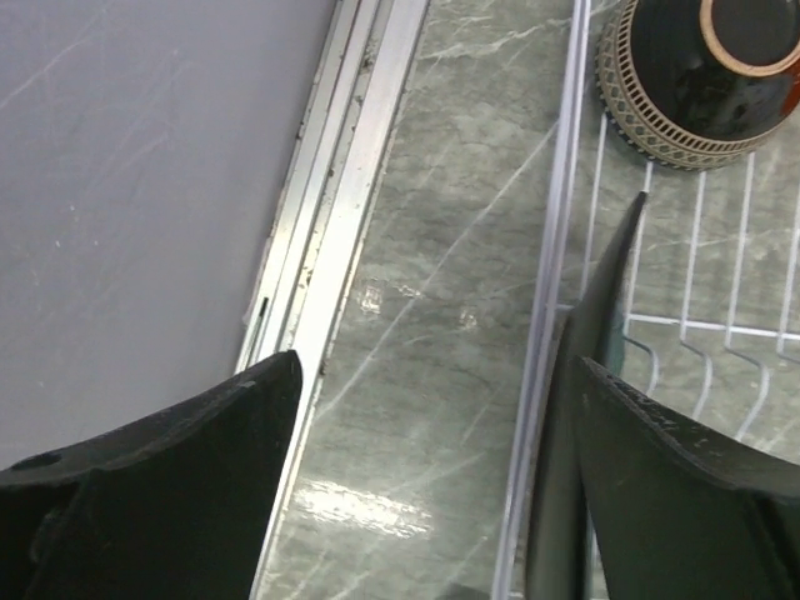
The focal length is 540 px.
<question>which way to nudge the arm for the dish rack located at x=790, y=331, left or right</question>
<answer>Right.</answer>
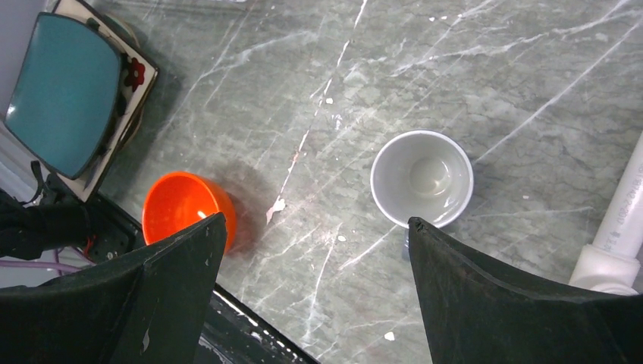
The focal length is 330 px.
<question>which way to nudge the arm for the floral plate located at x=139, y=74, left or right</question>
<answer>Left.</answer>
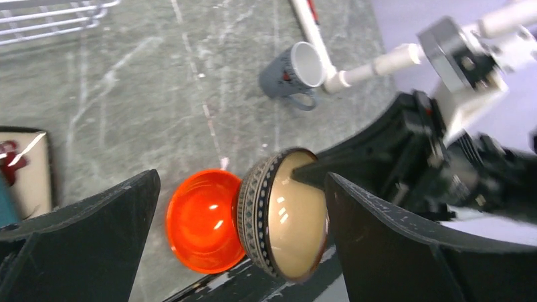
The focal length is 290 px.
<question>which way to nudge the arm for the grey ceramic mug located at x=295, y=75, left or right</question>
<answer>Right.</answer>
